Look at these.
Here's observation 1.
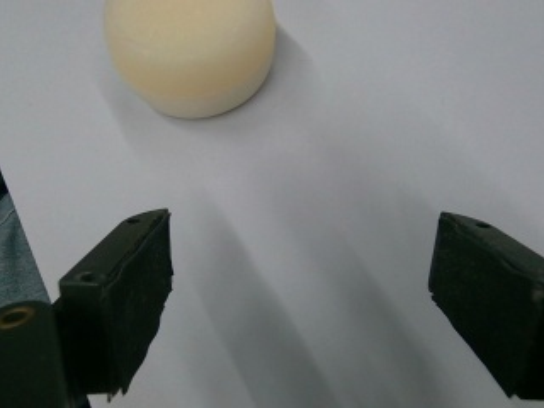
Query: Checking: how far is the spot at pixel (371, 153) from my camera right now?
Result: Approximately 145 millimetres.
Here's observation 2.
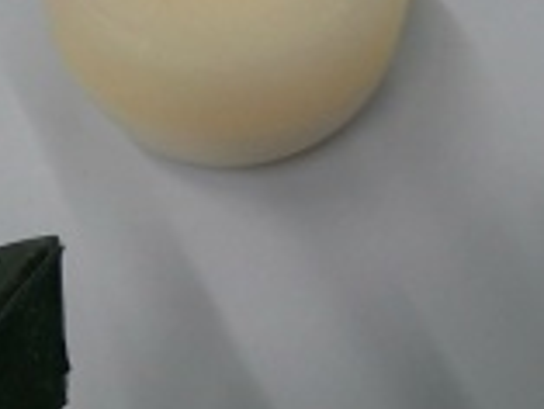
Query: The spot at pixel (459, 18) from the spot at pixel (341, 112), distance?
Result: That's roughly 42 millimetres.
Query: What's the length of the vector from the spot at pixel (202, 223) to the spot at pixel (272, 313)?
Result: Around 22 millimetres, point to point.
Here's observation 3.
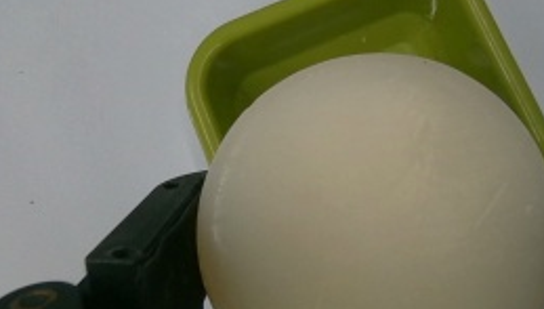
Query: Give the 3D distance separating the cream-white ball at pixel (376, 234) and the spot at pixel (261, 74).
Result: Approximately 93 millimetres.
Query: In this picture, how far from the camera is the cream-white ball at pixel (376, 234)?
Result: The cream-white ball at pixel (376, 234) sits about 72 millimetres away.
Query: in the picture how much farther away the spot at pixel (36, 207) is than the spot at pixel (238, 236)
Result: Roughly 98 millimetres farther from the camera.
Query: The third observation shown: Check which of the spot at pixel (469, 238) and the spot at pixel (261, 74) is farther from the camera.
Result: The spot at pixel (261, 74), I'd say.
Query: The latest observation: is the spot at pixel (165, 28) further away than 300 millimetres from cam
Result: no
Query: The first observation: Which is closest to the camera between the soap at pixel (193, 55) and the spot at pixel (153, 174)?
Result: The soap at pixel (193, 55) sits closer.
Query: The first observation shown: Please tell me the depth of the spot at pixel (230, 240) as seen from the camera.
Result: It's roughly 135 millimetres from the lens.
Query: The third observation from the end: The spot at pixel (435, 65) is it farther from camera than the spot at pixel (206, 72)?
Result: yes
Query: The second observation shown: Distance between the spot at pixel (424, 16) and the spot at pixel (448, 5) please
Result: Looks like 6 millimetres.
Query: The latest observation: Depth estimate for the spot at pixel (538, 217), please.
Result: 72 millimetres from the camera.
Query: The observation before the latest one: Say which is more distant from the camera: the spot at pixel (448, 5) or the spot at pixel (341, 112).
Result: The spot at pixel (448, 5) sits farther back.
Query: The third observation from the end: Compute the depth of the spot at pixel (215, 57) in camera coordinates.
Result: 129 millimetres.
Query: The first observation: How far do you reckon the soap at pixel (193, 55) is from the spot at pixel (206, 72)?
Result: Roughly 7 millimetres.
